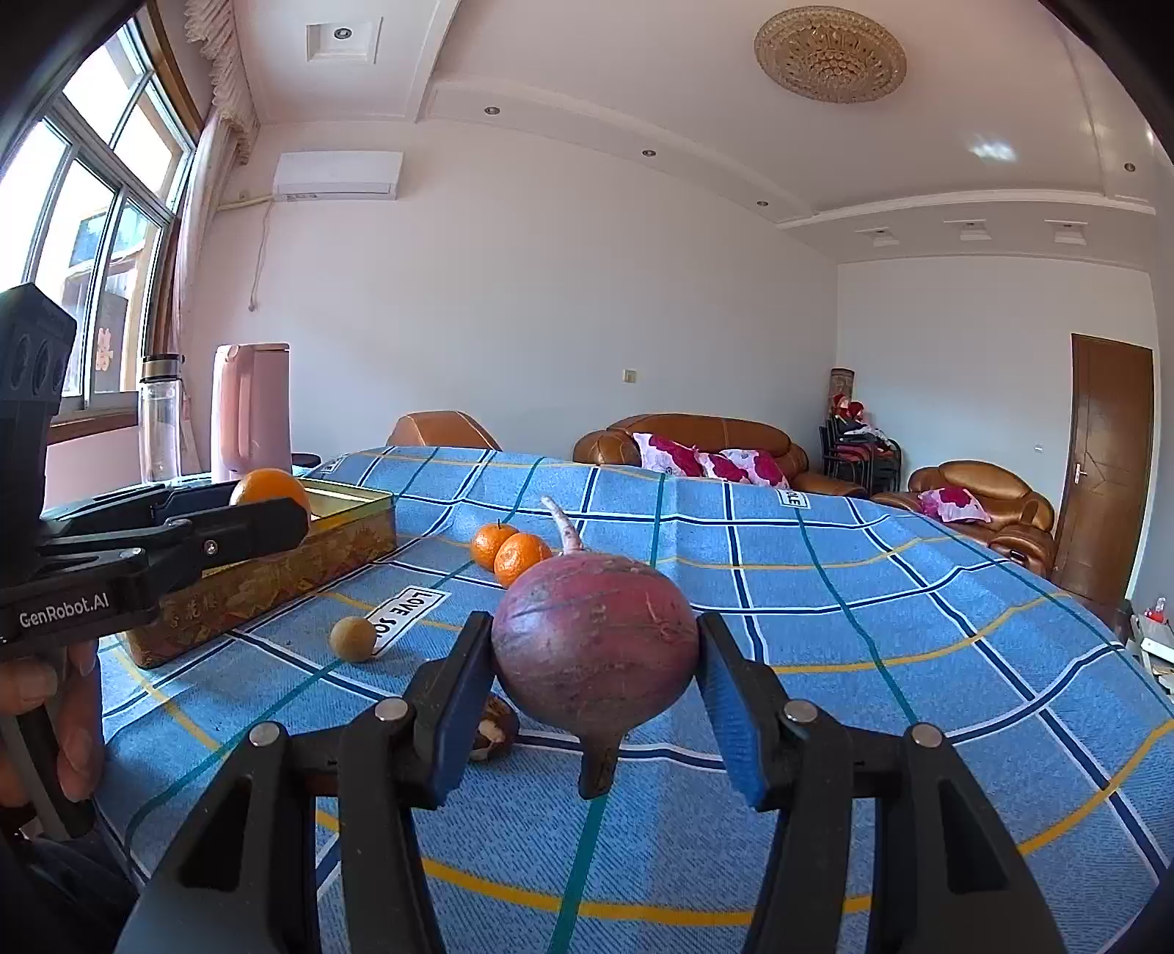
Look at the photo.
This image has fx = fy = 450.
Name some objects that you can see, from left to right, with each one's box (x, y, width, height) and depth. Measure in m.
1. gold patterned box: [122, 478, 273, 191]; 0.335 m
2. pink electric kettle: [211, 343, 80, 138]; 0.474 m
3. white air conditioner: [272, 151, 131, 50]; 1.661 m
4. small round brown fruit: [329, 616, 48, 47]; 0.210 m
5. brown leather sofa: [387, 410, 113, 40]; 1.559 m
6. small round brown fruit: [470, 693, 49, 69]; 0.163 m
7. brown leather sofa: [572, 413, 295, 85]; 2.774 m
8. pink floral pillow: [632, 432, 72, 45]; 2.626 m
9. pink floral pillow: [696, 449, 94, 40]; 2.926 m
10. pink floral pillow: [918, 487, 74, 35]; 2.457 m

